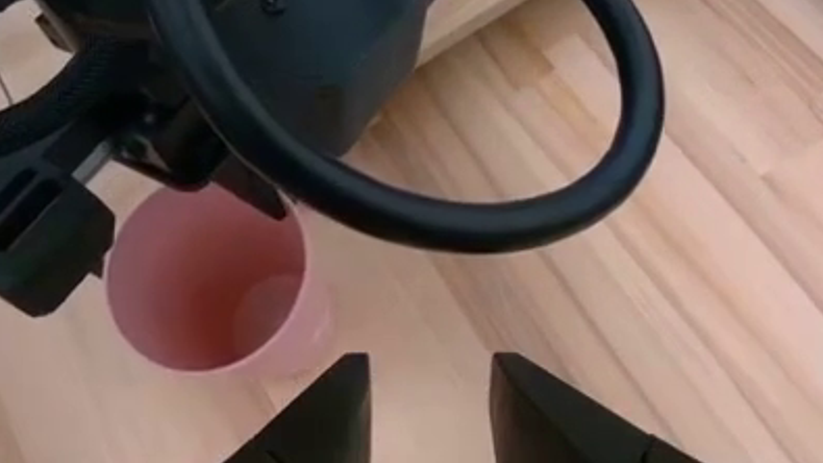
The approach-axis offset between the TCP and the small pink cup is 20.7 cm.
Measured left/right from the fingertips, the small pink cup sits 8.9 cm left.
